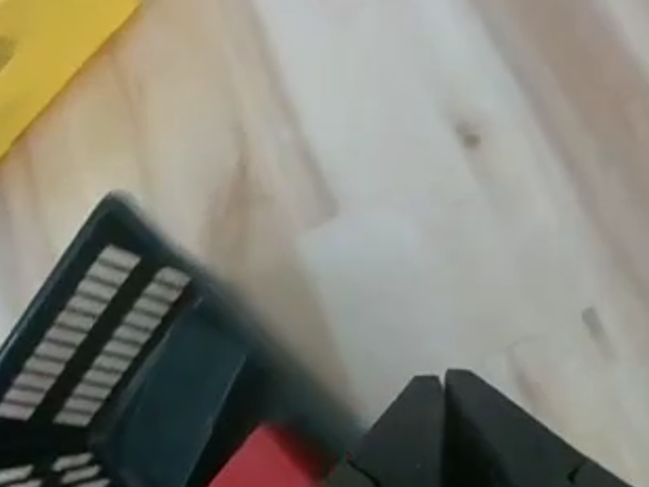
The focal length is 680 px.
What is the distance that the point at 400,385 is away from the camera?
0.221 meters

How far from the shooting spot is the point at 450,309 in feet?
0.717

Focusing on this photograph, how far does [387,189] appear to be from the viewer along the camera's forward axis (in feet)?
0.786

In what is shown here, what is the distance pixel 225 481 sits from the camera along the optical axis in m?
0.223

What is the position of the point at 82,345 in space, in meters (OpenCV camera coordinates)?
(-0.087, 0.037, 0.253)

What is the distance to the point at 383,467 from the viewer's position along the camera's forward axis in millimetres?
71

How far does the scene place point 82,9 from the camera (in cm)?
30.2

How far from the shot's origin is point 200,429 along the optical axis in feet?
0.771

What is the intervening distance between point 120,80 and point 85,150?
1.39 inches

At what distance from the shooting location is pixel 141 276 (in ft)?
0.816

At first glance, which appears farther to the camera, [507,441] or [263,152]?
[263,152]

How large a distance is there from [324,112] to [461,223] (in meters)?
0.072

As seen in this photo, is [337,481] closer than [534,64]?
Yes

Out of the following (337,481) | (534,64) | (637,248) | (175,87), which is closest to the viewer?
(337,481)

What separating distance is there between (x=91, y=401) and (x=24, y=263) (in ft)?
0.295

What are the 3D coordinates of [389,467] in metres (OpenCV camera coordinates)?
(0.007, 0.024, 0.071)

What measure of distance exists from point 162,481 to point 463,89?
0.566 ft

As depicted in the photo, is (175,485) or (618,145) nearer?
(618,145)

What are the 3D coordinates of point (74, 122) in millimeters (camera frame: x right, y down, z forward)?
(-114, -55, 328)

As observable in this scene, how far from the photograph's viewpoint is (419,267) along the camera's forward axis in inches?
8.95

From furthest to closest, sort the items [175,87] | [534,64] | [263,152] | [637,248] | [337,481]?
[175,87] → [263,152] → [534,64] → [637,248] → [337,481]

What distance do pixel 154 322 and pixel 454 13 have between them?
15.8 cm

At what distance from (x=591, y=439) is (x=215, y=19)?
22.3 cm
